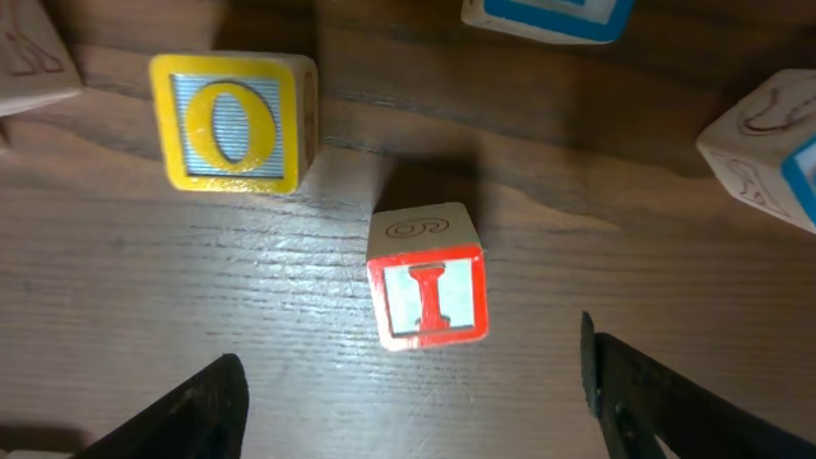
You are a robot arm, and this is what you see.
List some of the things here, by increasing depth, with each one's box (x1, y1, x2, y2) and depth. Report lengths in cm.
wooden block: [150, 52, 317, 194]; 8.9 cm
wooden block: [697, 70, 816, 232]; 10.3 cm
wooden block: [367, 203, 488, 351]; 10.5 cm

